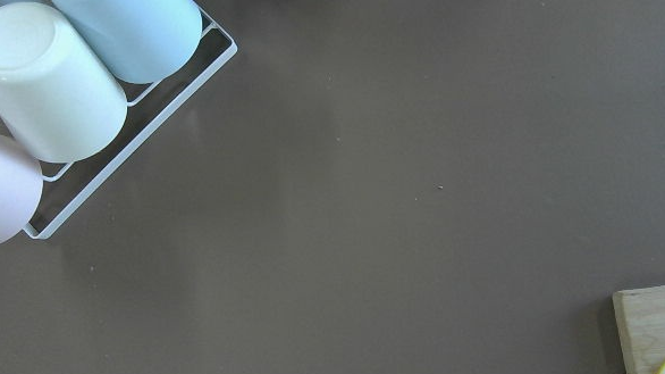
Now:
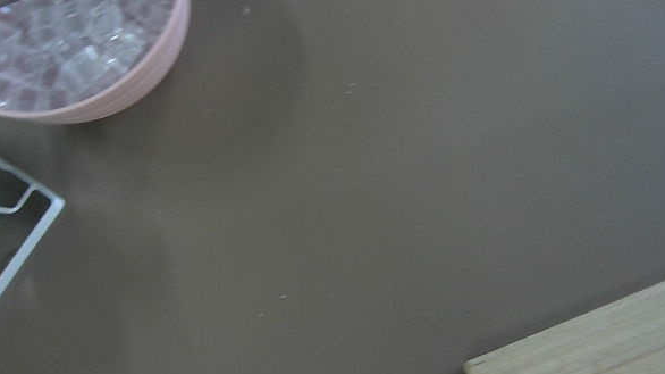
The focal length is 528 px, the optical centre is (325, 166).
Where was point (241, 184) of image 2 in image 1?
[418, 69]
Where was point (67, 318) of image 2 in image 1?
[224, 159]
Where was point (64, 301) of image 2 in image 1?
[223, 142]
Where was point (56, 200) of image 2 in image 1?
[232, 44]
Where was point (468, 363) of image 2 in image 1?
[620, 292]
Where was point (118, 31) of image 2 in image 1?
out of view
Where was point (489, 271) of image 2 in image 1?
[657, 210]
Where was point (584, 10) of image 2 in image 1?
out of view
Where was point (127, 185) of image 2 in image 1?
[303, 45]
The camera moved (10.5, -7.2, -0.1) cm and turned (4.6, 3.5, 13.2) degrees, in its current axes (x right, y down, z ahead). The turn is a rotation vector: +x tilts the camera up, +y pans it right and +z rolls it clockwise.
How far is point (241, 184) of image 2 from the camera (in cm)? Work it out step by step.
Match in image 1: (418, 69)
Lens distortion: small
Without the rotation = (418, 69) rotated by (-4.6, -3.5, -13.2) degrees = (365, 98)
Disparity in x = 365 − 241 = 124 px
Pixels from centre = 365 − 325 = 40 px
Depth = (focal length × move right − pixels from centre × move ahead) / disparity = (528 × 10.5 − 40 × (-0.1)) / 124 = (5544 − (-4)) / 124 = 5548 / 124 = 44.7 cm
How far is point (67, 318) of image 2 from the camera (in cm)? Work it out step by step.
Match in image 1: (224, 159)
Lens distortion: small
Without the rotation = (224, 159) rotated by (-4.6, -3.5, -13.2) degrees = (196, 229)
Disparity in x = 196 − 67 = 129 px
Pixels from centre = 196 − 325 = -129 px
Depth = (focal length × move right − pixels from centre × move ahead) / disparity = (528 × 10.5 − (-129) × (-0.1)) / 129 = (5544 − 12.9) / 129 = 5531.1 / 129 = 42.9 cm
